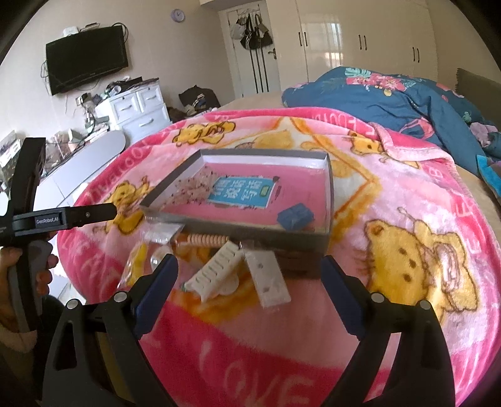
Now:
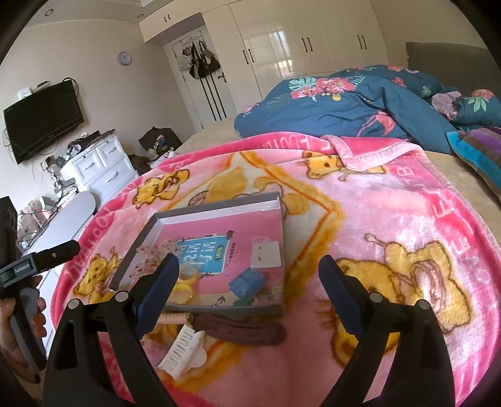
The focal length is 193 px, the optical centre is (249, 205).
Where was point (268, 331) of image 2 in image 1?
[312, 261]
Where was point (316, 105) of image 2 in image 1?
[368, 94]
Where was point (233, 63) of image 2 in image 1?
[286, 42]
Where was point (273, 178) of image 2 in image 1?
[319, 146]
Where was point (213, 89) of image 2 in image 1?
[260, 63]
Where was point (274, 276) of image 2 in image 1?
[318, 219]
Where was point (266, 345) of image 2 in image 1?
[306, 278]
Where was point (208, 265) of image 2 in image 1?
[252, 199]
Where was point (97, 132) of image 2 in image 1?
[140, 78]
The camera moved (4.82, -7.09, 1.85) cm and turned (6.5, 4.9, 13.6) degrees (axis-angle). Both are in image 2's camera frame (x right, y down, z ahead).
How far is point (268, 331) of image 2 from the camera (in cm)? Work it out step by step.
Match in image 1: (312, 261)
Lens distortion: too large to triangulate
Depth ~ 18.1 cm
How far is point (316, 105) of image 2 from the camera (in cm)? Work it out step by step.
Match in image 1: (368, 94)
Lens distortion: too large to triangulate
Depth ~ 49.8 cm
